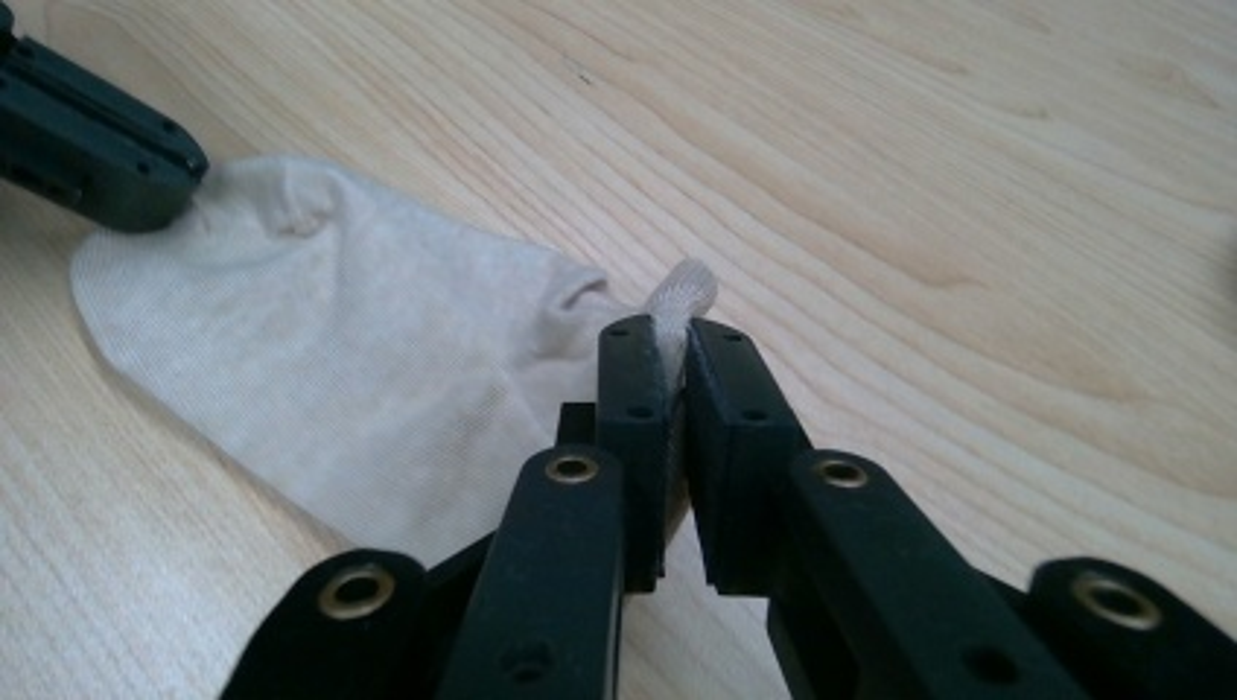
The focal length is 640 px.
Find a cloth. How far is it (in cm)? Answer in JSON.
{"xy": [363, 336], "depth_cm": 14.7}
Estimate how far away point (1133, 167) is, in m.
0.218
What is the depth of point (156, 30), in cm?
20.6
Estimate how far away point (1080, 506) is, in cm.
14.7
